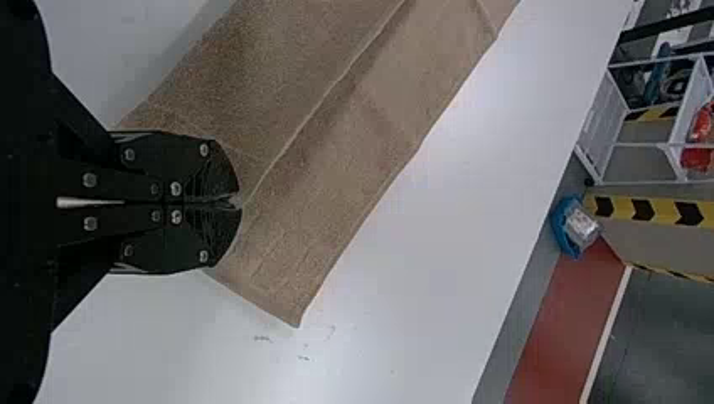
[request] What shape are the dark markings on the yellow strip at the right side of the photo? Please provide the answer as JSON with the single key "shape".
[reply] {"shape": "chevron"}
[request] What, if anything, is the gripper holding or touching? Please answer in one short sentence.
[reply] The gripper is touching a folded brown cloth.
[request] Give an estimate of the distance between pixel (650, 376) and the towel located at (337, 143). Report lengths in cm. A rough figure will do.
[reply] 399cm
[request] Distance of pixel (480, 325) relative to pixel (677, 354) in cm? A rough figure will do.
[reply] 423cm
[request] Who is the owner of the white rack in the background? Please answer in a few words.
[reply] Cannot be determined from the photo.
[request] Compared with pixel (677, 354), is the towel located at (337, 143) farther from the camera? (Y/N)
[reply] N
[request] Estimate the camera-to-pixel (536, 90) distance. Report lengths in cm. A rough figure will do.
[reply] 51cm
